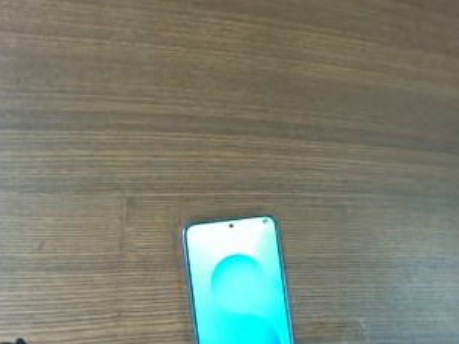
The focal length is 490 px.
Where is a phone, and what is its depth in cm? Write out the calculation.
Position in the image: (234, 252)
Endpoints: (195, 328), (289, 316)
Apparent span = √((289 - 195)² + (328 - 316)²) = 95 px
Physical span ≈ 6.8 cm
Depth = focal length · physical span / apparent span = 490 · 6.8 / 95 = 35.1 cm
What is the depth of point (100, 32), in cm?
34.4
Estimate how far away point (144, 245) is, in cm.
33.7
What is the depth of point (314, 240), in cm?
37.9
